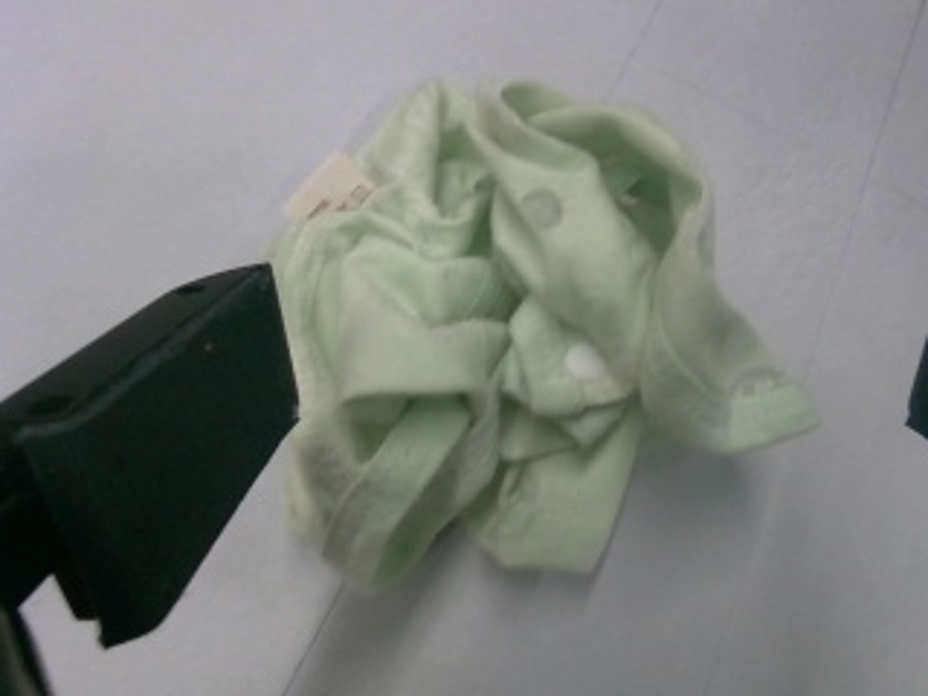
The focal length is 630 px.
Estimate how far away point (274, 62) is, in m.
0.19
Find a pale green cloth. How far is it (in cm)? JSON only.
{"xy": [514, 326], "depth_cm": 13.9}
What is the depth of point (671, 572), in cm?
16.4
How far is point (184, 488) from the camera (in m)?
0.07
